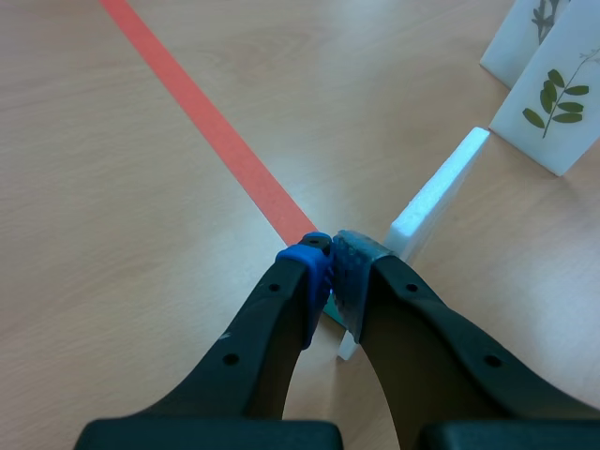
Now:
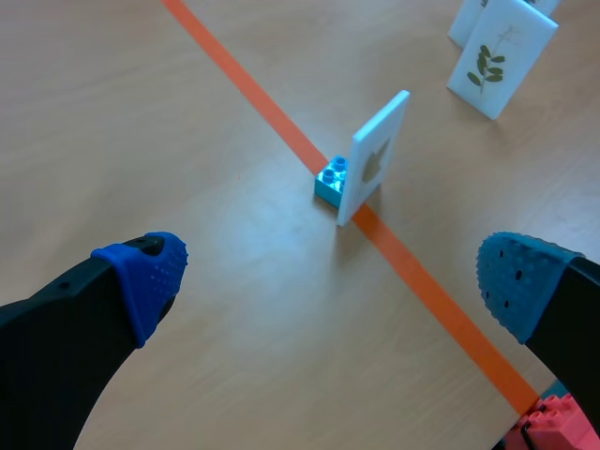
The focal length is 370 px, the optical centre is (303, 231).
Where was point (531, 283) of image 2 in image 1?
on the gripper
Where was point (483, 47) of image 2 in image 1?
[553, 72]
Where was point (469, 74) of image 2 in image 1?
[525, 111]
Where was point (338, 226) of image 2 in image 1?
[340, 358]
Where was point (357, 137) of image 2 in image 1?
[402, 226]
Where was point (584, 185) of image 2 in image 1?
out of view
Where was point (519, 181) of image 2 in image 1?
out of view
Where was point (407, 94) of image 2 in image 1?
[482, 133]
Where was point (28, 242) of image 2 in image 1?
out of view
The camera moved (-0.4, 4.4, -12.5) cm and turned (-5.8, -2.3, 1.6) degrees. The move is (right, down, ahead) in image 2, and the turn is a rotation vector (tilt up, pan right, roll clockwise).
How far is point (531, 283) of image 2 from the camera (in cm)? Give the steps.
Match in image 1: it moves with the camera, so can't triangulate
Depth ≈ 8.7 cm
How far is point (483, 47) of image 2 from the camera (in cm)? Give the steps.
Match in image 1: (553, 72)
Lens distortion: small
Corrected for the turn = (553, 72) rotated by (5.8, 2.3, -1.6) degrees = (584, 12)
Shift in x = 584 − 483 = 101 px
Pixels from centre = 584 − 303 = 281 px
Depth = (focal length × move right − pixels from centre × move ahead) / shift = (370 × (-0.4) − 281 × (-12.5)) / 101 = (-148 − (-3512.5)) / 101 = 3364.5 / 101 = 33.3 cm
